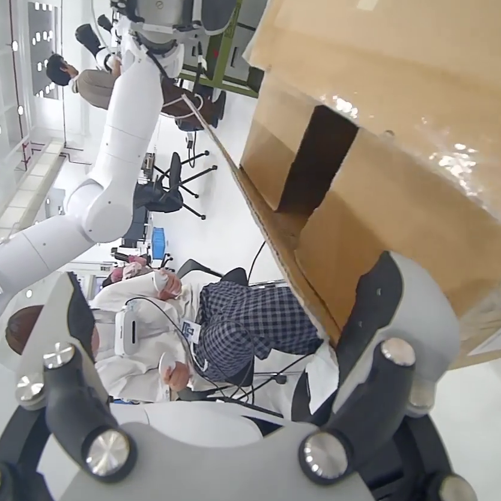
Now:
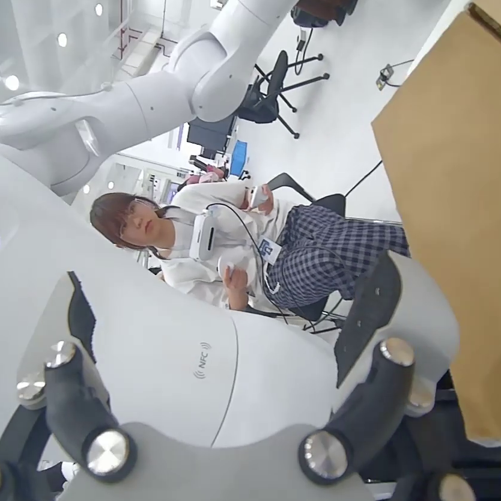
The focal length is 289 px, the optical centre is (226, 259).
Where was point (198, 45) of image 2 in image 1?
[81, 190]
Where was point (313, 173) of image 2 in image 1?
[225, 247]
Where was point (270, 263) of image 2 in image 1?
[195, 342]
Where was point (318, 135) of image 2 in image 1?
[220, 214]
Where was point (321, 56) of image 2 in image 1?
[207, 152]
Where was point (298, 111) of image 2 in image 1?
[200, 196]
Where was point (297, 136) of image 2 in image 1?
[203, 217]
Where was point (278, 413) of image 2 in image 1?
hidden
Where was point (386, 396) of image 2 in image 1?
on the gripper
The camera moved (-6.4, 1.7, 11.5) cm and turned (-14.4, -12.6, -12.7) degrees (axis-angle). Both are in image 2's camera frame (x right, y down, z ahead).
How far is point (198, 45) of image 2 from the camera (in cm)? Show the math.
In image 1: (81, 190)
Lens distortion: too large to triangulate
Estimated depth ≈ 43.1 cm
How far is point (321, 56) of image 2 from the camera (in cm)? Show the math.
In image 1: (207, 152)
Lens distortion: too large to triangulate
Estimated depth ≈ 234.4 cm
